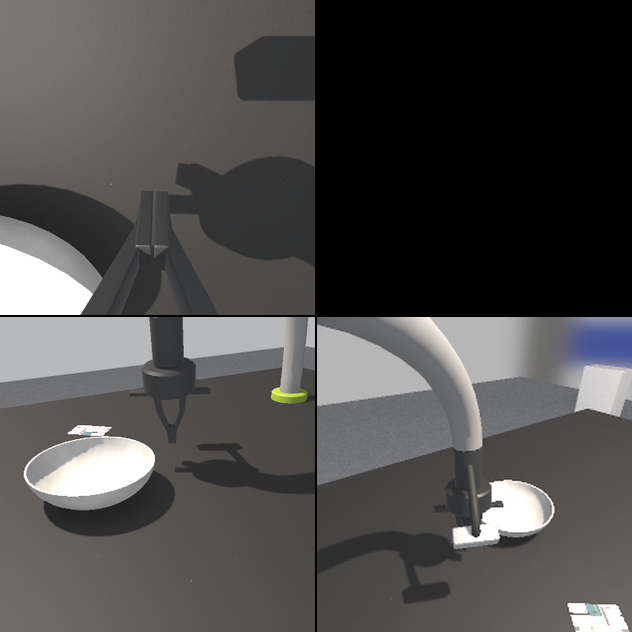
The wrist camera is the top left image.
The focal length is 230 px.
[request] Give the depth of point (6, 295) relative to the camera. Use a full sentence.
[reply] The scene depth at point (6, 295) is 20.8 centimeters.
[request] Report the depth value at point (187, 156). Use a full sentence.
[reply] Point (187, 156) is at a depth of 15.1 centimeters.
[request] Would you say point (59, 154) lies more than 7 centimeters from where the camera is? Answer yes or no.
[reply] Yes.
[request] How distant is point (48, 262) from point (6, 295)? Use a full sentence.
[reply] Taking depth into account, point (6, 295) and point (48, 262) are 14.0 centimeters apart.
